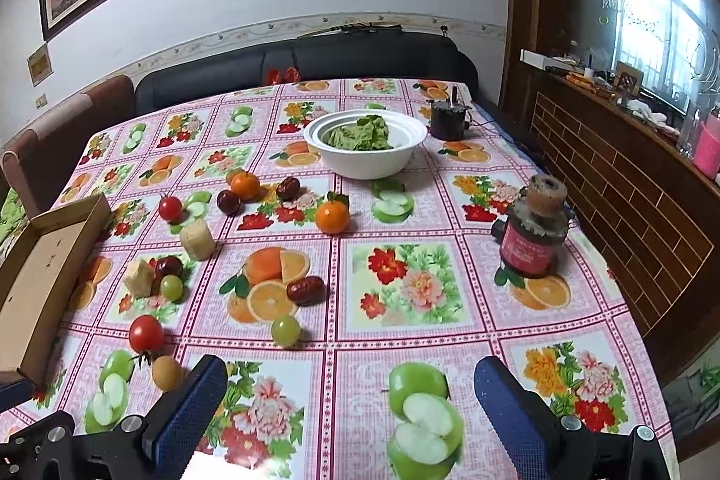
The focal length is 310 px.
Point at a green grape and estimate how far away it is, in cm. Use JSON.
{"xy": [286, 331], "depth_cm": 21.1}
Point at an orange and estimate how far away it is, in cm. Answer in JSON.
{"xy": [549, 290], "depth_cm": 24.1}
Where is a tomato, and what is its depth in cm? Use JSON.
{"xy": [145, 336], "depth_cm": 20.0}
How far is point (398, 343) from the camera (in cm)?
22.1
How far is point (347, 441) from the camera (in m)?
0.169
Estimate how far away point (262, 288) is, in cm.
26.2
